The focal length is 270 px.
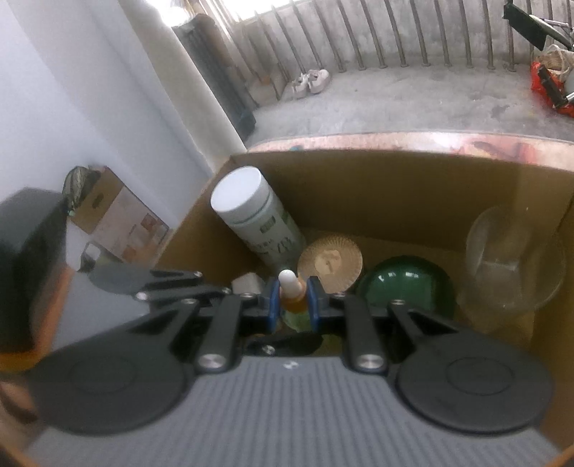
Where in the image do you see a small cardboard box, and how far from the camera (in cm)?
[118,219], 108.8 cm

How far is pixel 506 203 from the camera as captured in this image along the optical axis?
0.148 metres

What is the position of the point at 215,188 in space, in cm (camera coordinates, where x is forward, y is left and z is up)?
(24.4, 7.2, 3.1)

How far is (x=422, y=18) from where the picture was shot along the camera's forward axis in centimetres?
113.1

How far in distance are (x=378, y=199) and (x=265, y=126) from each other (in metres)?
1.492

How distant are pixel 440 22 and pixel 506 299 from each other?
1.714m

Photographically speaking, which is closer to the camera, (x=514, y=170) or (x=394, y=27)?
(x=514, y=170)

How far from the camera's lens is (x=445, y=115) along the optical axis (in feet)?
3.424

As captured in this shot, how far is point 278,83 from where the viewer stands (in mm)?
1787

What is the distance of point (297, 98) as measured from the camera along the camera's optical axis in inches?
65.06

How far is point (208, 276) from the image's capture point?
0.831 ft

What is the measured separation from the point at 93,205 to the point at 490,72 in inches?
88.07

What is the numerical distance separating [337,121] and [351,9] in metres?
0.836

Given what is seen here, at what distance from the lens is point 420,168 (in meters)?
0.169

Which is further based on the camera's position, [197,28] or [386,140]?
[197,28]

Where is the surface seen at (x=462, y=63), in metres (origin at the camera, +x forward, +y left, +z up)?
(1.231, -1.078, 1.002)

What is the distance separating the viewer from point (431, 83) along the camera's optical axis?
4.047ft

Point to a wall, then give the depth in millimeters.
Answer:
(90,90), 691 millimeters
